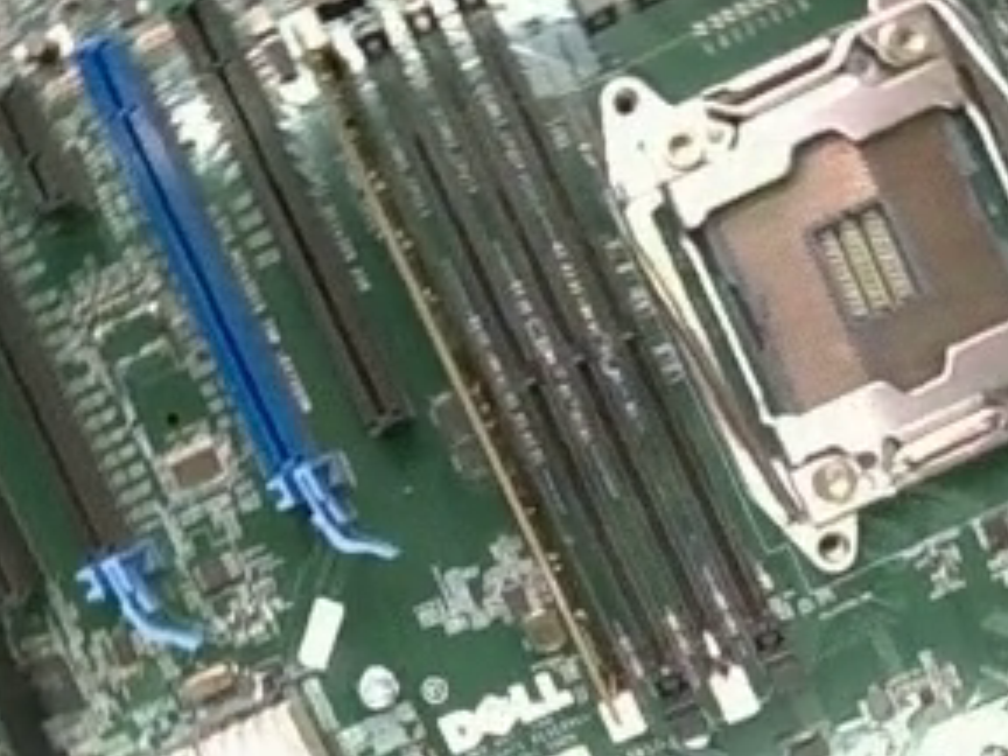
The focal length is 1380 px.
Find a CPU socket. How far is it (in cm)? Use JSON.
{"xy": [848, 222], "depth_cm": 26.4}
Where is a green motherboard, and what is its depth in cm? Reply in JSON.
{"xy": [939, 719], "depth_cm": 27.0}
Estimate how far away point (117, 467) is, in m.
0.277
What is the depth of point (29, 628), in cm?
28.0
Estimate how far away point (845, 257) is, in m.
0.264
